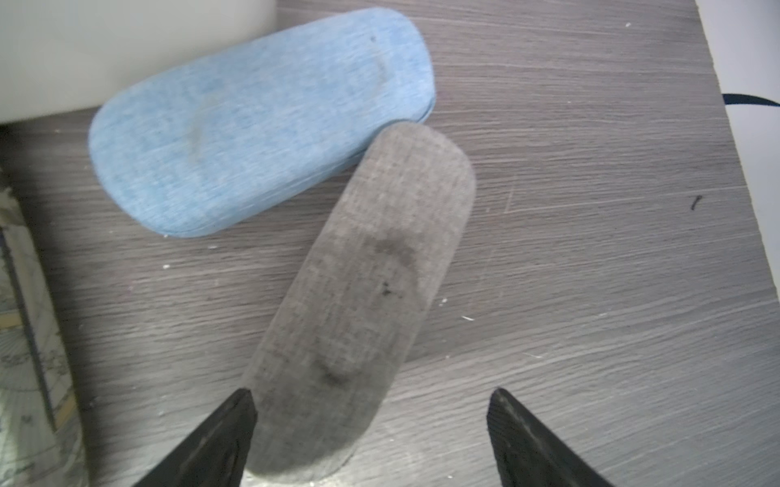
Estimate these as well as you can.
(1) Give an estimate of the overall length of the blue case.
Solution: 14.6 cm
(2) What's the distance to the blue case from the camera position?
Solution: 10.7 cm
